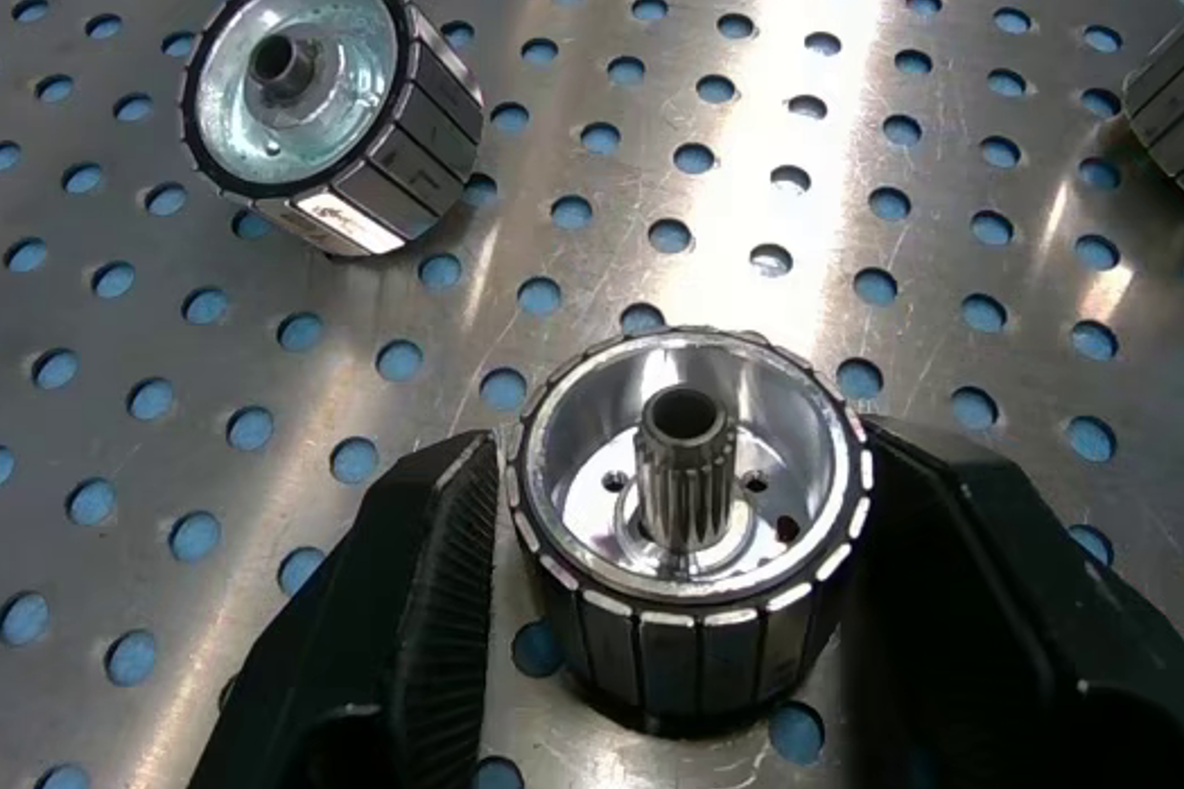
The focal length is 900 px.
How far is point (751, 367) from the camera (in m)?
0.102
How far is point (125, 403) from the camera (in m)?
0.129
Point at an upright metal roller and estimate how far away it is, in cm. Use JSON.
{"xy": [683, 532], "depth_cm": 8.9}
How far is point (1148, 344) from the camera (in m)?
0.128
